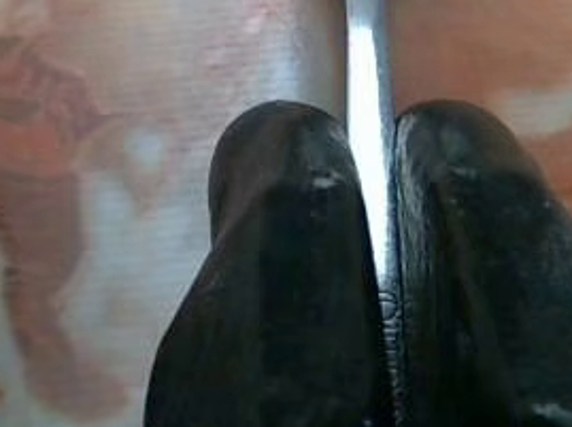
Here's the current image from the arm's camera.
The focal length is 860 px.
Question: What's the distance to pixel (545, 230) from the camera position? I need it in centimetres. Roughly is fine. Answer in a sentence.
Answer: Its depth is about 7 centimetres.

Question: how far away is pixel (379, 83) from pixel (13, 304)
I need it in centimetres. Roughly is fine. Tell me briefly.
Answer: Best guess: 5 centimetres.

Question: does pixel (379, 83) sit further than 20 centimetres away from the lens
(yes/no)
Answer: No

